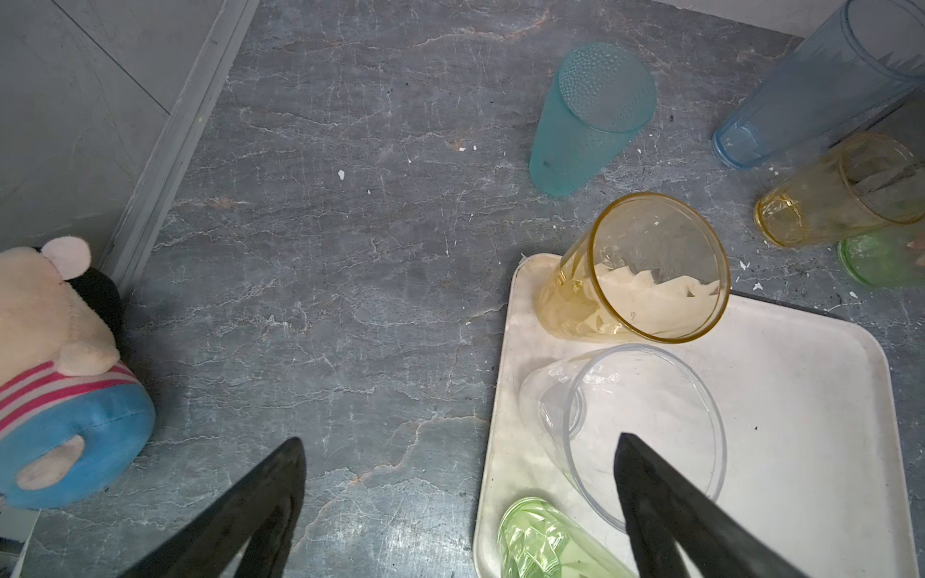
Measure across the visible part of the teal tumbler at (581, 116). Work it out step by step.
Actual size ≈ 7.2 cm
Edges: (550, 88), (619, 151)
Apparent size = sqrt((619 - 550)^2 + (151 - 88)^2) = 93 px
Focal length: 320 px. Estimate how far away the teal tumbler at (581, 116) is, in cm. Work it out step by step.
Depth = focal length * actual size / apparent size = 320 * 7.2 / 93 = 24.8 cm
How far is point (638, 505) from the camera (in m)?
0.08
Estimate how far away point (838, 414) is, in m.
0.31
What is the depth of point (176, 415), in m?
0.27
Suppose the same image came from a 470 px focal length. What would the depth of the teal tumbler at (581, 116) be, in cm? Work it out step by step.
Depth = focal length * actual size / apparent size = 470 * 7.2 / 93 = 36.4 cm
